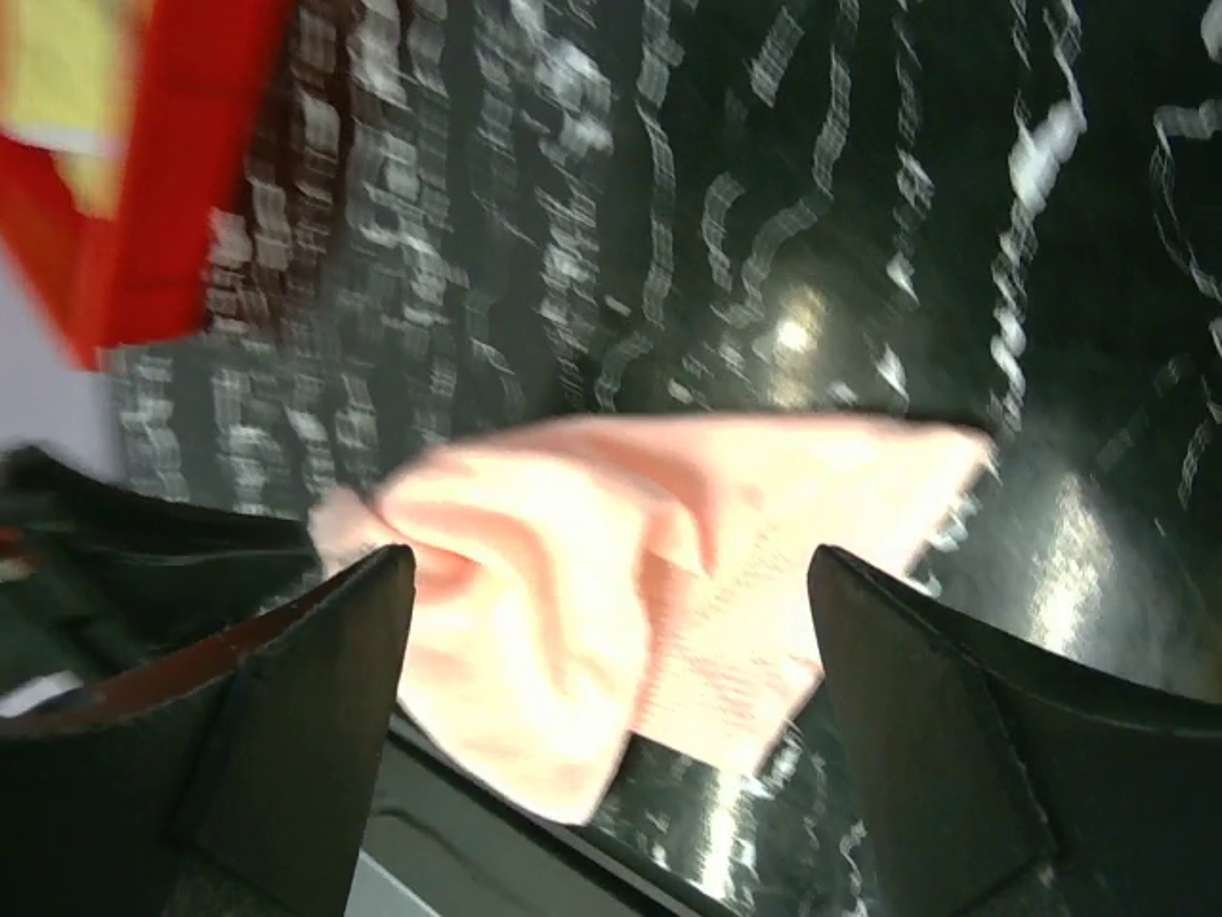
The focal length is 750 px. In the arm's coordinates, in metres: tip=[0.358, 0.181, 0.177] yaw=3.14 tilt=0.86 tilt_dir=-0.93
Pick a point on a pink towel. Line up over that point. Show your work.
Pink towel: at (613, 562)
Going straight down, the gripper lands at: (865, 439)
Offset right in the picture: about -0.106 m
Offset up in the picture: about -0.065 m
Picture right, in the arm's axes = (cos(yaw), sin(yaw)) = (cos(3.14), sin(3.14)) = (-1.000, 0.002)
Picture up, in the arm's axes = (-sin(yaw), cos(yaw)) = (-0.002, -1.000)
Move = offset right * picture right + offset up * picture up = -0.106 * (-1.000, 0.002) + (-0.065) * (-0.002, -1.000) = (0.106, 0.065) m
New position = tip + move = (0.358, 0.181) + (0.106, 0.065) = (0.464, 0.246) m
Length of the move = sqrt(0.106^2 + 0.065^2) = 0.124 m
Lined up before moving (within 0.02 m)? 0.124 >= 0.02, so no
